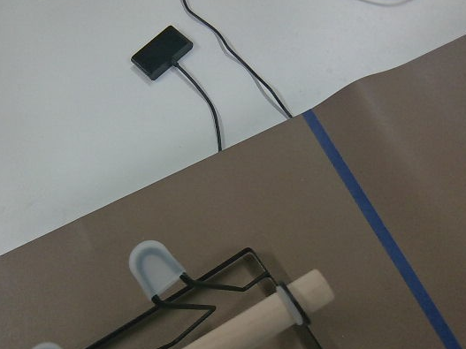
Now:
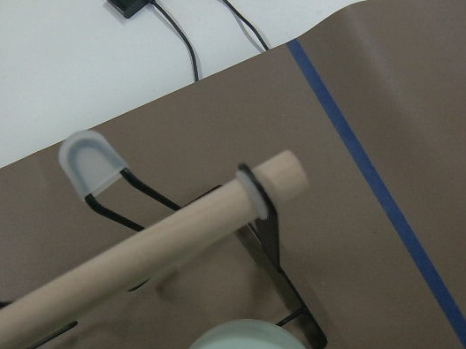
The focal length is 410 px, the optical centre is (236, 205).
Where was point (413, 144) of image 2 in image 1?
[421, 206]
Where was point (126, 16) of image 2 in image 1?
[152, 78]
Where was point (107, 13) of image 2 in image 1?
[135, 76]
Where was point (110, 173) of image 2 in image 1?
[171, 277]
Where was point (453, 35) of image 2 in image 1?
[454, 103]
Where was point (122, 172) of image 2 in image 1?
[181, 276]
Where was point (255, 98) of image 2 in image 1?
[276, 165]
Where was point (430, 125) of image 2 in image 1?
[435, 187]
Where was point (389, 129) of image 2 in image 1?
[398, 192]
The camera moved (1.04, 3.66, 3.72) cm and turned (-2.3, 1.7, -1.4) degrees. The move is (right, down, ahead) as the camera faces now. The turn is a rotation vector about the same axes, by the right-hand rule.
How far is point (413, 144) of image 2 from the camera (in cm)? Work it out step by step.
Same point in image 1: (421, 206)
Lens distortion: small
With the camera's turn undone = (421, 206) rotated by (2.3, -1.7, 1.4) degrees = (407, 194)
Disparity in y = 194 − 144 = 50 px
Pixels from centre = 194 − 205 = -11 px
Depth = (focal length × move down − pixels from centre × move ahead) / disparity = (410 × 3.66 − (-11) × 3.72) / 50 = (1500.6 − (-40.92)) / 50 = 1541.52 / 50 = 30.8 cm
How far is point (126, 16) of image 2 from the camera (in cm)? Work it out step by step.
Same point in image 1: (152, 78)
Lens distortion: small
With the camera's turn undone = (152, 78) rotated by (2.3, -1.7, 1.4) degrees = (141, 57)
Disparity in y = 57 − 16 = 41 px
Pixels from centre = 57 − 205 = -148 px
Depth = (focal length × move down − pixels from centre × move ahead) / disparity = (410 × 3.66 − (-148) × 3.72) / 41 = (1500.6 − (-550.56)) / 41 = 2051.16 / 41 = 50.0 cm
